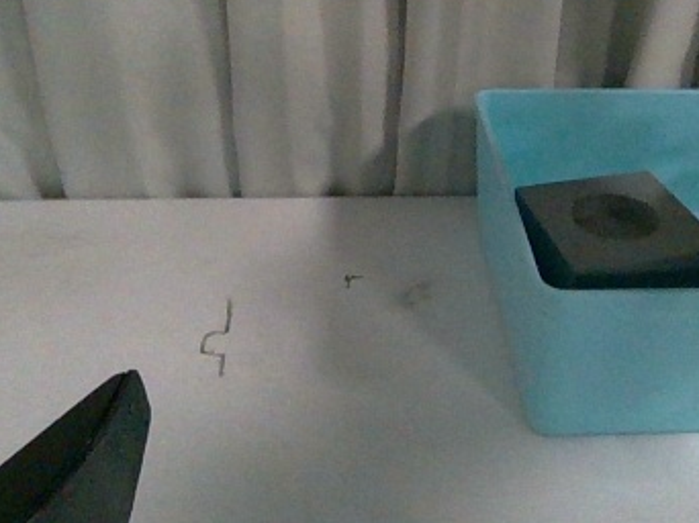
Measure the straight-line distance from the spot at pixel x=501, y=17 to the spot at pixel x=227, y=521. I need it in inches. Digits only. 14.0
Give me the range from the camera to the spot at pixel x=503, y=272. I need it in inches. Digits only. 19.0
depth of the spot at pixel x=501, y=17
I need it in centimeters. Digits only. 53.5
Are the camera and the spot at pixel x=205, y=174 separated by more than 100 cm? no
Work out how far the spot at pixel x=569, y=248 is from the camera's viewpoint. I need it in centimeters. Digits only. 43.3
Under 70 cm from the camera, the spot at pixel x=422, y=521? yes
